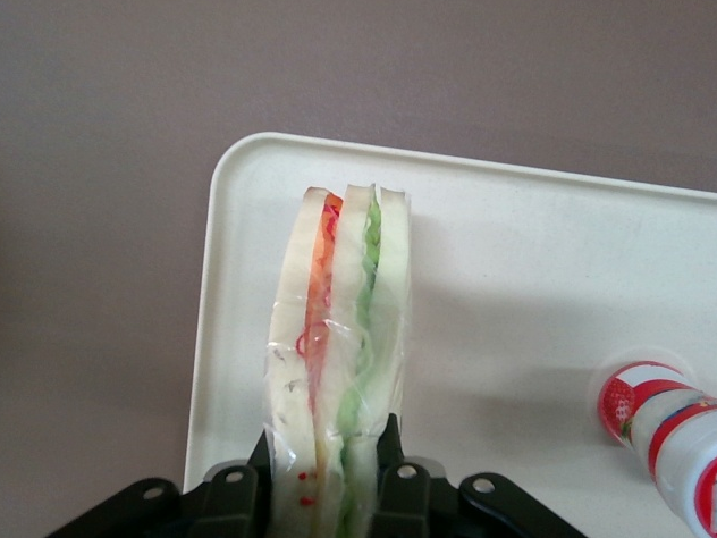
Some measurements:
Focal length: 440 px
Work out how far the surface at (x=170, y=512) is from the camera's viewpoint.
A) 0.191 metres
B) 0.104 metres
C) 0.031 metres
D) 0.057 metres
B
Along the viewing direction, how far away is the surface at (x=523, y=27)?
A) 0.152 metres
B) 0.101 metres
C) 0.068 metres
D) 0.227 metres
D
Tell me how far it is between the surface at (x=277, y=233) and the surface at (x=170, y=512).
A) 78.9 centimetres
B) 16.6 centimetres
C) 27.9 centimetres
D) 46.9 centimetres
B
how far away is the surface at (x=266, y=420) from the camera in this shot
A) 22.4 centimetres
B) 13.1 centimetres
B
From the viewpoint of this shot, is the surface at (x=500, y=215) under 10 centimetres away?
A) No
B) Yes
A
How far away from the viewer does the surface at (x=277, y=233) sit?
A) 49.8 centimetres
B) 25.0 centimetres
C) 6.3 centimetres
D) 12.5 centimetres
B
